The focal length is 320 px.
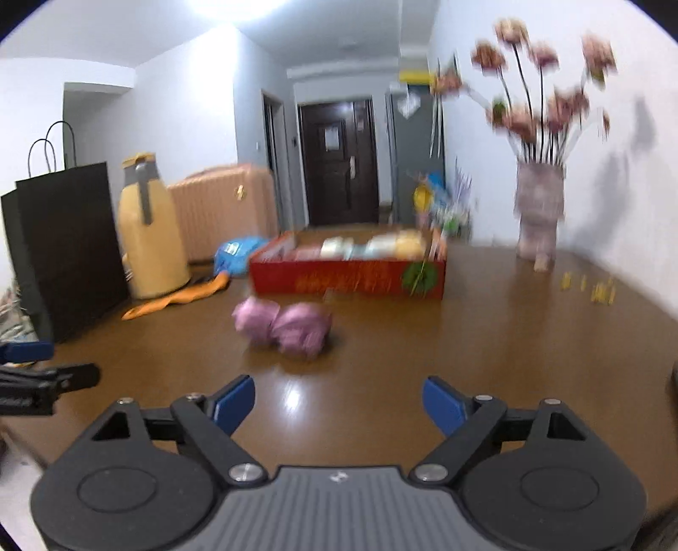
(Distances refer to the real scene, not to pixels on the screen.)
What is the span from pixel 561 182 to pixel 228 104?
294.4 centimetres

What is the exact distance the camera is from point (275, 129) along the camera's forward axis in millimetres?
3631

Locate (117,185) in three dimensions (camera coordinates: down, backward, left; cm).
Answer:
(-143.7, -286.4, 266.0)

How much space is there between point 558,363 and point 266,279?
17.75 inches

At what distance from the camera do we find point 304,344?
1.165ft

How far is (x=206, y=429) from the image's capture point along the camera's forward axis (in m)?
0.07

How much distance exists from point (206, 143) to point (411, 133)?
2.03 metres

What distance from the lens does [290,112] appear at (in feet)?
13.25

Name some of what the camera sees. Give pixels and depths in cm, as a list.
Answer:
- red box (348, 278): 48.9 cm

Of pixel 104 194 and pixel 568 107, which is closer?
pixel 568 107

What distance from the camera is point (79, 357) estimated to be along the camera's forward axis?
382 millimetres

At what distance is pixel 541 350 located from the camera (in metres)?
0.32

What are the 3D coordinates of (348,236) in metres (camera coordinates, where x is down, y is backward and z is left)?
(-0.154, -0.687, -0.019)

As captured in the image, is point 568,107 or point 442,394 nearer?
point 442,394

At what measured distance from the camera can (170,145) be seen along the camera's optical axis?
8.602 ft

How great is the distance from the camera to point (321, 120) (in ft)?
14.13

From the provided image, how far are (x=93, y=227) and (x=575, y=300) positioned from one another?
0.95 m

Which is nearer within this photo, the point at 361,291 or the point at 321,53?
the point at 361,291
